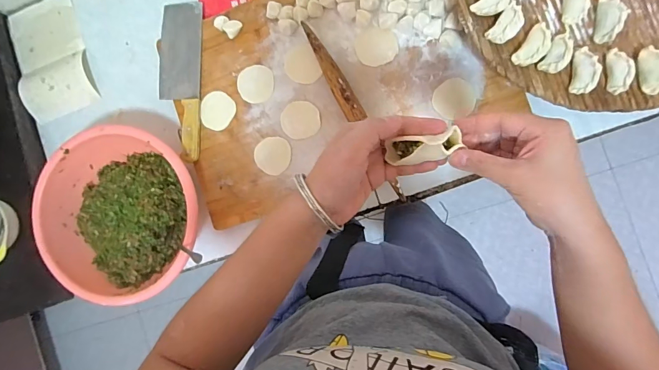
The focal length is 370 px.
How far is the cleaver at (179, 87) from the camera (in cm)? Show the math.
Opposite edges: (191, 0), (188, 161)
True size ≈ 28.8 cm
Size in pixels = √((191 - 188)² + (161 - 0)²) = 161 px
Depth = focal length × true size / size in pixels = 370 × 28.8 / 161 = 66.2 cm
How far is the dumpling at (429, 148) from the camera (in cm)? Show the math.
Opposite edges: (384, 155), (462, 139)
True size ≈ 7.0 cm
Size in pixels = √((462 - 384)² + (155 - 139)²) = 80 px
Depth = focal length × true size / size in pixels = 370 × 7.0 / 80 = 32.4 cm
